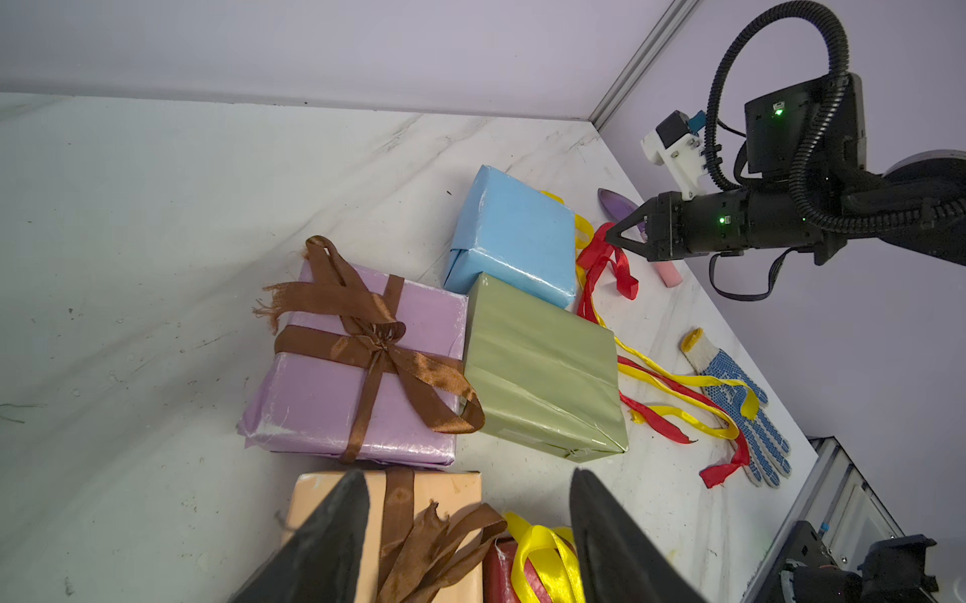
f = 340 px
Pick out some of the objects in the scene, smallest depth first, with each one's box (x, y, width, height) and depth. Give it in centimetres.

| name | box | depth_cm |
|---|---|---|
| brown ribbon | [376, 467, 131, 136] | 21.5 |
| purple gift box | [237, 265, 230, 201] | 22.0 |
| red gift box | [483, 538, 70, 65] | 22.9 |
| yellow ribbon | [505, 512, 81, 91] | 23.5 |
| orange gift box | [282, 471, 201, 132] | 24.5 |
| brown ribbon | [255, 236, 230, 227] | 25.4 |
| green gift box | [464, 273, 164, 189] | 32.2 |
| blue gift box | [444, 166, 133, 142] | 37.2 |
| blue white glove | [681, 329, 110, 158] | 50.1 |
| yellow ribbon | [543, 191, 217, 249] | 51.2 |

